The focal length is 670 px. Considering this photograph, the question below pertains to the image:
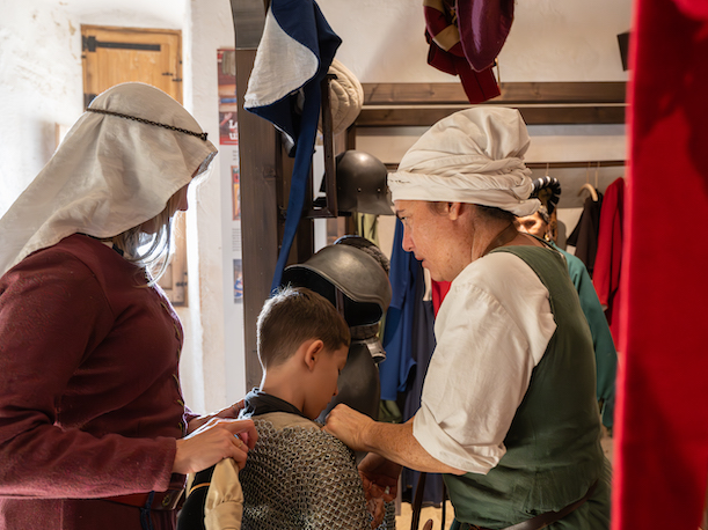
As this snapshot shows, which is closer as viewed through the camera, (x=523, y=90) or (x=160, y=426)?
(x=160, y=426)

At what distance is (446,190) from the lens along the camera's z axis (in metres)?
1.31

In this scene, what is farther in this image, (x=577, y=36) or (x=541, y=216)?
(x=577, y=36)

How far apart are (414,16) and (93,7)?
286 cm

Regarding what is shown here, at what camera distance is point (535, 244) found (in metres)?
1.37

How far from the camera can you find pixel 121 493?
1123mm

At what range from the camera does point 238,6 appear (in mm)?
2033

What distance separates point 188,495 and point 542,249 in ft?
2.57

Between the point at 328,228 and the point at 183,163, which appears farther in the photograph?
the point at 328,228

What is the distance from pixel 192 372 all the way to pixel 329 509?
4261mm

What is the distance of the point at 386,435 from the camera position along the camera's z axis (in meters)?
1.27

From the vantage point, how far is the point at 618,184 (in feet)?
14.2

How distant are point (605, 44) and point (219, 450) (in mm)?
4661

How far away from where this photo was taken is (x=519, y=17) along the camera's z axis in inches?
186

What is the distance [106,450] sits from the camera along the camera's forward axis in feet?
3.63

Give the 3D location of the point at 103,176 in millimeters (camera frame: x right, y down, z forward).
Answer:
(-458, -160, 1293)

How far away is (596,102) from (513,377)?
149 inches

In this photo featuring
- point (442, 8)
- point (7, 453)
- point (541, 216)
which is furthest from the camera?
point (541, 216)

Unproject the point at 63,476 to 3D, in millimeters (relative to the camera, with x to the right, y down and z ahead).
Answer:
(-456, 335, 1076)

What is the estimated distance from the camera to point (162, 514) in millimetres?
1337

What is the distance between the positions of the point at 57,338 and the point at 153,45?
214 inches

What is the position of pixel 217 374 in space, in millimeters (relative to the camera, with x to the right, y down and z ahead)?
(-971, 790, 4856)

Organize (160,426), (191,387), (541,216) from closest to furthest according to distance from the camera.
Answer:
(160,426) < (541,216) < (191,387)
